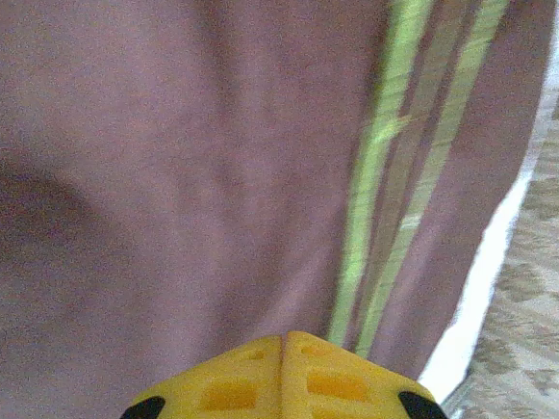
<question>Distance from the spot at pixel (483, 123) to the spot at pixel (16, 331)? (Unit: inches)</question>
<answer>14.6 inches</answer>
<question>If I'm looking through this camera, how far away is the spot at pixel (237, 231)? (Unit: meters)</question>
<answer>0.166 meters</answer>
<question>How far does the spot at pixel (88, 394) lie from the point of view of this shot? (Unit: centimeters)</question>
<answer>13.5 centimeters</answer>
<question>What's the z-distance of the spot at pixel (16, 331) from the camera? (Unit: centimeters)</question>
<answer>11.2 centimeters</answer>
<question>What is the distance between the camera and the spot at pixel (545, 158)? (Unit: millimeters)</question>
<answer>577 millimeters</answer>
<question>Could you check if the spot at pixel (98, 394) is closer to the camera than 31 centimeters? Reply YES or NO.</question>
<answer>YES</answer>
